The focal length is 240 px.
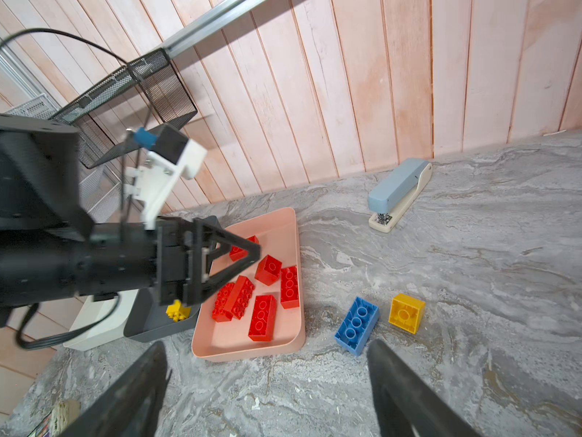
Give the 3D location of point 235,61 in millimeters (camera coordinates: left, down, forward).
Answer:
(121, -314, 505)

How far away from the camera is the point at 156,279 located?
0.20 meters

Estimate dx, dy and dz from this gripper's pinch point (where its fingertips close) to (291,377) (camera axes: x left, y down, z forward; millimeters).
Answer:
(-9, 155, 244)

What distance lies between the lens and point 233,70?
20.36 inches

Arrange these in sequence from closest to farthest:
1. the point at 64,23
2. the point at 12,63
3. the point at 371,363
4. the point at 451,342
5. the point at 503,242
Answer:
the point at 371,363, the point at 451,342, the point at 503,242, the point at 64,23, the point at 12,63

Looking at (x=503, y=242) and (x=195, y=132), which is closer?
(x=503, y=242)

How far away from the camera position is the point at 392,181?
17.22 inches

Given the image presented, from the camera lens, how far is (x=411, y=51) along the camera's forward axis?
0.45 metres

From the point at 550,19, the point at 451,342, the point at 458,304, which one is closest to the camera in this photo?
the point at 451,342

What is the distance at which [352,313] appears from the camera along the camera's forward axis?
0.35 meters

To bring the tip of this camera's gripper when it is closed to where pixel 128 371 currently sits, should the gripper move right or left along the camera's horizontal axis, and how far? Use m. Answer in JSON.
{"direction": "left", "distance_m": 0.037}

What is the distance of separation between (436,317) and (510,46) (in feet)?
1.37

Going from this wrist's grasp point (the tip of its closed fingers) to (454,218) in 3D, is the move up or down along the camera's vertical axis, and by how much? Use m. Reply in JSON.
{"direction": "up", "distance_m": 0.049}

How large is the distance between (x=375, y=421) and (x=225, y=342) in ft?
0.78

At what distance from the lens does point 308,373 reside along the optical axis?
0.34 metres

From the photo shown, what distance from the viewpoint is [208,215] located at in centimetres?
71.3

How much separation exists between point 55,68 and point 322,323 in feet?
2.81

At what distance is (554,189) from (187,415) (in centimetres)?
61.9

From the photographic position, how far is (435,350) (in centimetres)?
31.0

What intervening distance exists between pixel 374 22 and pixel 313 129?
208 mm

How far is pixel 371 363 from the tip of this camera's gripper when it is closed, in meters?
0.04

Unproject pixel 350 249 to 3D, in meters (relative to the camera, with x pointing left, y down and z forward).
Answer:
(-0.102, 0.051, 0.447)

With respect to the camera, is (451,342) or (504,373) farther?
(451,342)

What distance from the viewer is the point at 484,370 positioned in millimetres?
284

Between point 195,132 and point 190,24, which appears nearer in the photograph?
point 190,24

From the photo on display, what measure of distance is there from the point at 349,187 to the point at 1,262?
0.53 metres

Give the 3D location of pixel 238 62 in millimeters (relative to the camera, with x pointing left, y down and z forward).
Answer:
(113, -311, 504)
